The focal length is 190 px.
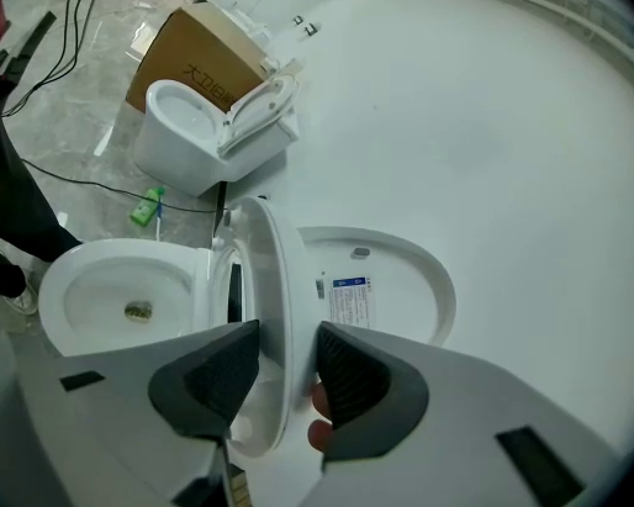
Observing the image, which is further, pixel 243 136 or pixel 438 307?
pixel 243 136

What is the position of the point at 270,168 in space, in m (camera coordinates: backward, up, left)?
(-0.871, 0.438, 0.232)

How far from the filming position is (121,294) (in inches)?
15.61

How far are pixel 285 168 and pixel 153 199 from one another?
0.682 m

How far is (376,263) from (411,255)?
83 millimetres

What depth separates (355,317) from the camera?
0.436 metres

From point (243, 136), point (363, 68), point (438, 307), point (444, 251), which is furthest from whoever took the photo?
point (363, 68)

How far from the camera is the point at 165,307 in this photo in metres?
0.504

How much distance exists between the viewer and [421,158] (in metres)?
0.506

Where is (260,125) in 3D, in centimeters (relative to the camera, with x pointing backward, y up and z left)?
(-57.5, 47.8, 19.9)

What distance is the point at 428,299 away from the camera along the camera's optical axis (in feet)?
1.305

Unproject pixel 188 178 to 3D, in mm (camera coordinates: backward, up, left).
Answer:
(-758, 377, 650)

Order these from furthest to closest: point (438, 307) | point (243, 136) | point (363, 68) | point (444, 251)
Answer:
point (363, 68) > point (243, 136) > point (444, 251) > point (438, 307)

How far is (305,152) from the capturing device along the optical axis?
773 mm

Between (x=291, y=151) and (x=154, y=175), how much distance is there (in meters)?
0.737

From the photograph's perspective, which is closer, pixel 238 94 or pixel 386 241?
pixel 386 241

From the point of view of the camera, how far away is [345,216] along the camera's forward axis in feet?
1.965

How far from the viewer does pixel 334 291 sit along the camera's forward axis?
18.37 inches

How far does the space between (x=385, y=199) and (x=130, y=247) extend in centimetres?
72.9

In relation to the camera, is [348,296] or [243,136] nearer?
[348,296]

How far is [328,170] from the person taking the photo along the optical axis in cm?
67.8

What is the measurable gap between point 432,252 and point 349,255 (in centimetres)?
21.4

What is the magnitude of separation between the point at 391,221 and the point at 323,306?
30.1 cm
